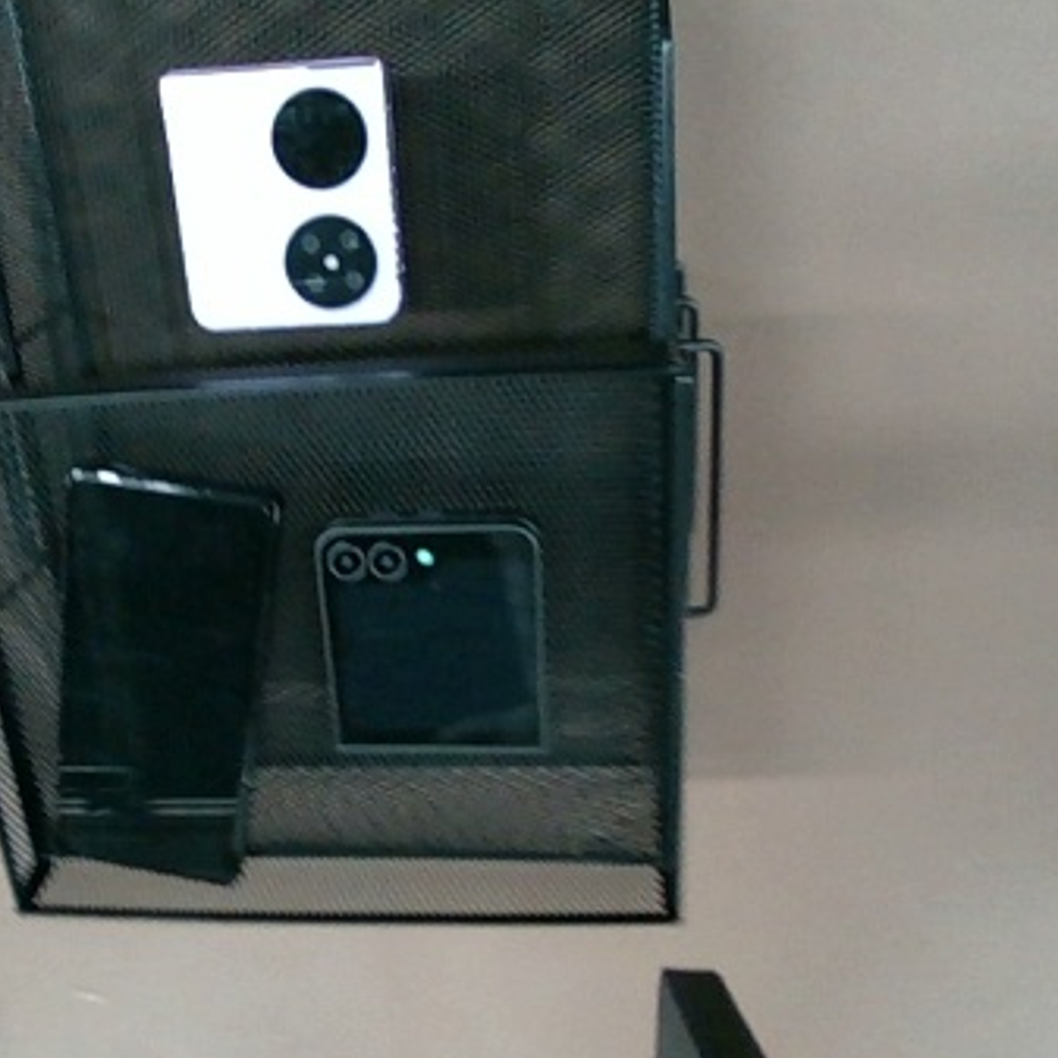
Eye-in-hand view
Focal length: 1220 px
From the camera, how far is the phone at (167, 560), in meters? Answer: Roughly 0.411m
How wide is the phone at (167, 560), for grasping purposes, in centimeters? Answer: Roughly 7.1cm
